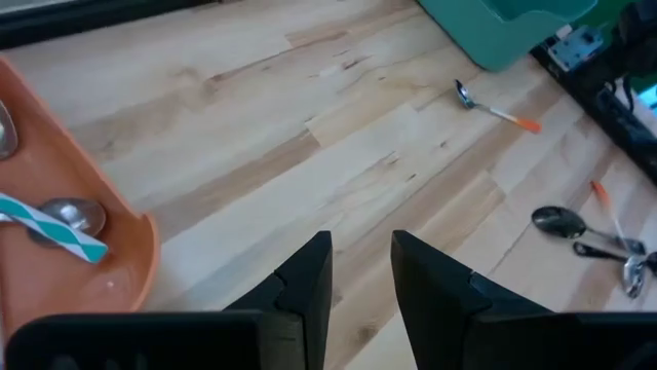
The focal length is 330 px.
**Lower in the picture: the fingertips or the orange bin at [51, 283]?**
the orange bin at [51, 283]

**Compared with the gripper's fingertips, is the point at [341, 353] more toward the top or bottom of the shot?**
bottom

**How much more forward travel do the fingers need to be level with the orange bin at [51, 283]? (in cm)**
10.3

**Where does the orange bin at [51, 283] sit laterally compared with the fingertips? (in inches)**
8.4 left

